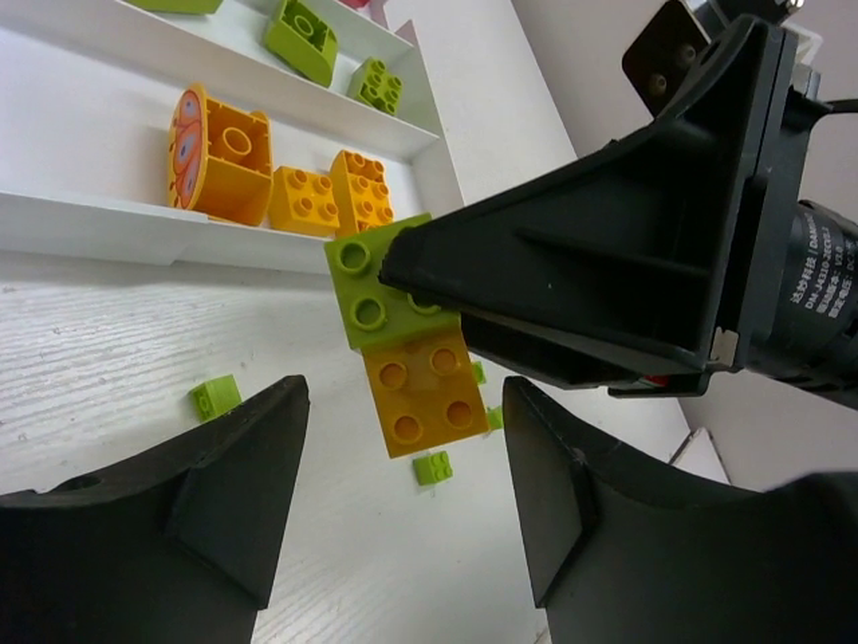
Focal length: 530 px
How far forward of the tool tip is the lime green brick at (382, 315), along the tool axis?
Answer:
0.9 centimeters
